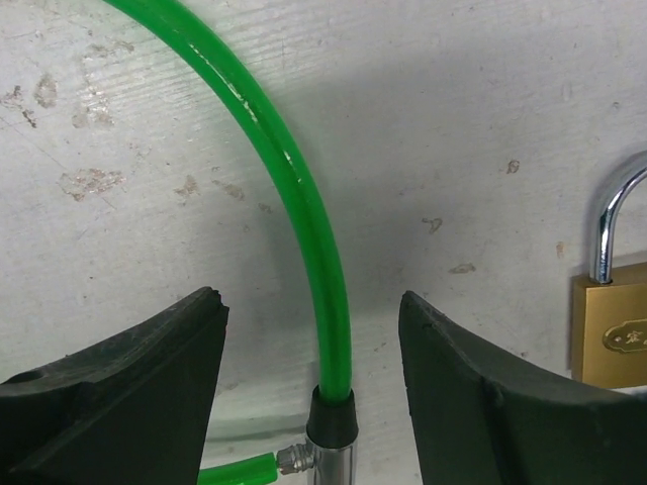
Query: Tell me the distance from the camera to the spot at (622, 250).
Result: 18.2 centimetres
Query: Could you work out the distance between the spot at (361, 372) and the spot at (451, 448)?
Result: 10.8 centimetres
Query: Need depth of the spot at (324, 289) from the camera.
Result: 16.2 centimetres
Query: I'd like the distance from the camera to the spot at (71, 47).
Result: 14.4 centimetres
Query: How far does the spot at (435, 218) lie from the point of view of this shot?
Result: 17.3 centimetres
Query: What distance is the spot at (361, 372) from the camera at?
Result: 19.3 centimetres
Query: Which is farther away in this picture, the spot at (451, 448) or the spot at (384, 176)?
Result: The spot at (384, 176)
